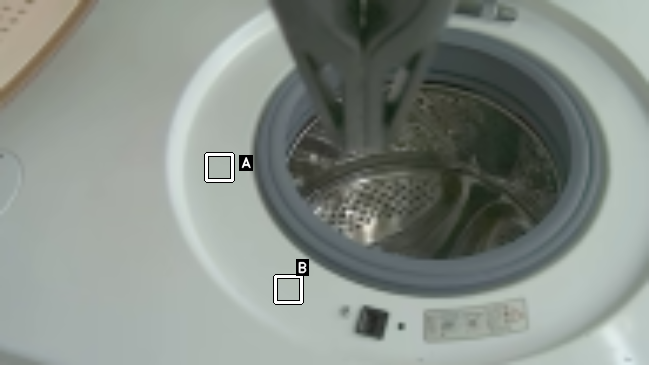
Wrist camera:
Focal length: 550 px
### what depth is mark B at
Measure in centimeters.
45.2

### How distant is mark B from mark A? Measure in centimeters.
14.7

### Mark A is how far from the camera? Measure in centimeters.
53.3

